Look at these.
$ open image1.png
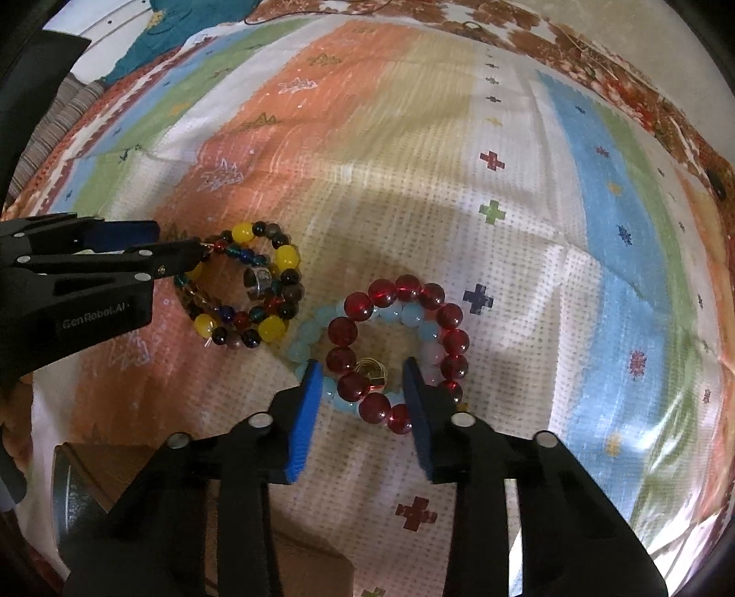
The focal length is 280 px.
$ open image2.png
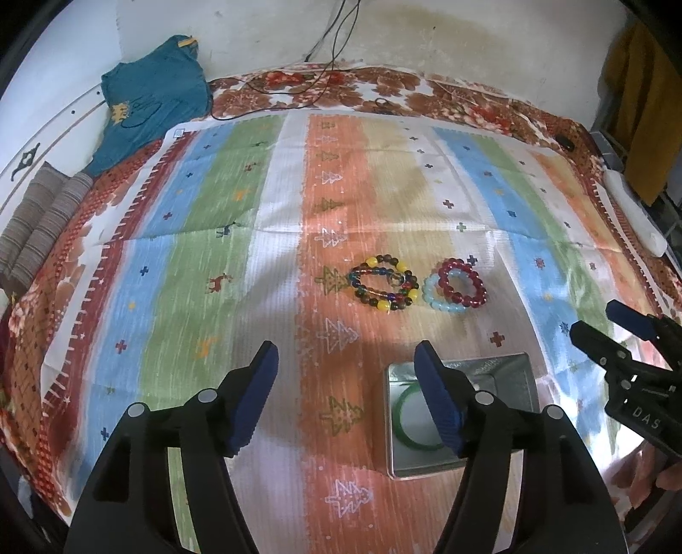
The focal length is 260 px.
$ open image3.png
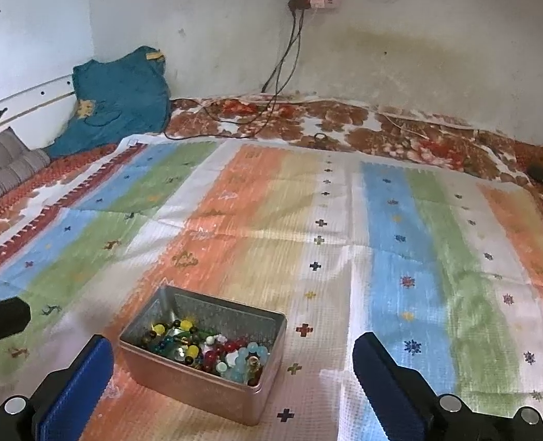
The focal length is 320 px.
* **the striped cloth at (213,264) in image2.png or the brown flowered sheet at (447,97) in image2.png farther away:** The brown flowered sheet
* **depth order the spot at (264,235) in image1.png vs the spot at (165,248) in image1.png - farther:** The spot at (264,235) in image1.png
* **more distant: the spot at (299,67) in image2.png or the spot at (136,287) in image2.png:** The spot at (299,67) in image2.png
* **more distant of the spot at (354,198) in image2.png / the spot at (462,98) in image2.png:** The spot at (462,98) in image2.png
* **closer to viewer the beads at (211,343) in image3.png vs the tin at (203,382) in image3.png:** The tin
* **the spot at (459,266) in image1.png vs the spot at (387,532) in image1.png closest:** The spot at (387,532) in image1.png
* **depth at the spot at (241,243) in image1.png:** 15.5 centimeters
